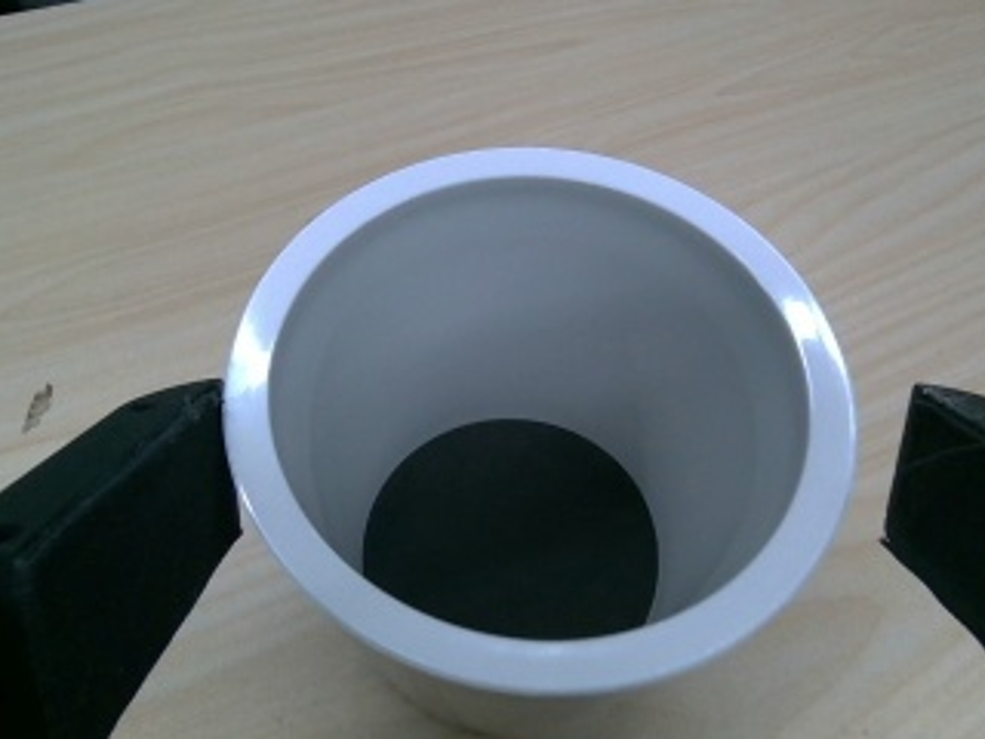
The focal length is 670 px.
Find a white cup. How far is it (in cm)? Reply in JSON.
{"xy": [527, 284], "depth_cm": 12.9}
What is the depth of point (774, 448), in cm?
9.6
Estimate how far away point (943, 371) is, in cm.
21.0
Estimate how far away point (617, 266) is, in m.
0.119
